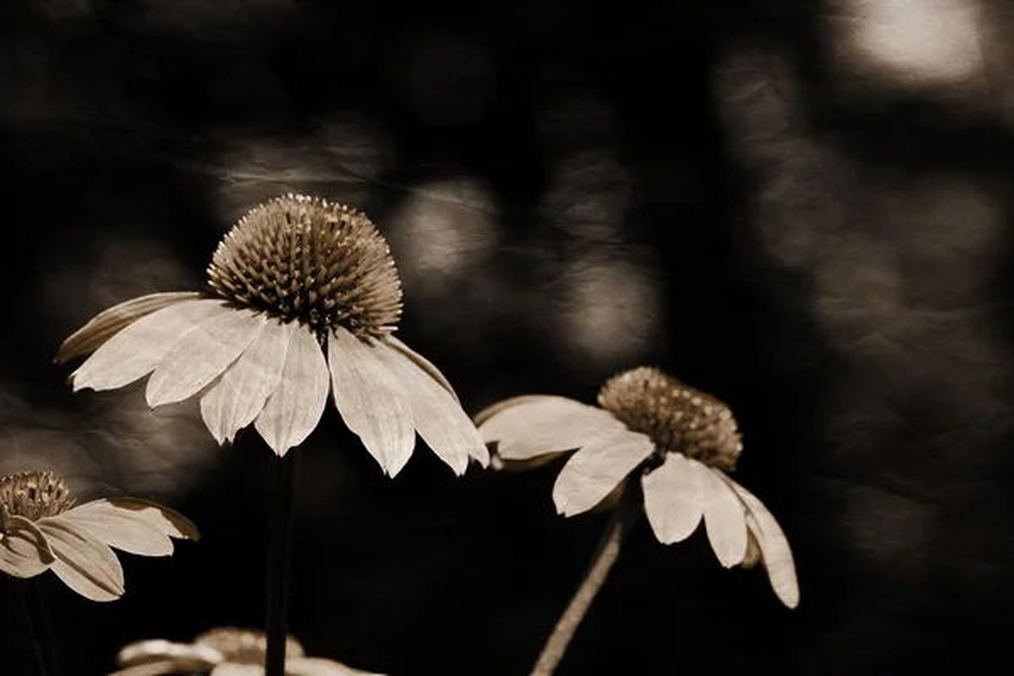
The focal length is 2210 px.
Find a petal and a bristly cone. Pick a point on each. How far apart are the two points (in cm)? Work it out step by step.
Petal: at (142, 345), depth ≈ 38.4 cm
Bristly cone: at (310, 267), depth ≈ 41.0 cm
Difference across the image ≈ 3.0 cm
Depth difference = 41.0 − 38.4 = 2.6 cm
Distance = √(difference across the image² + depth difference²) = √(3.0² + 2.6²) = 4.0 cm
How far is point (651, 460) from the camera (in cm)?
45.2
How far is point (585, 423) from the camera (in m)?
0.446
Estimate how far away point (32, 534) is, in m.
0.355
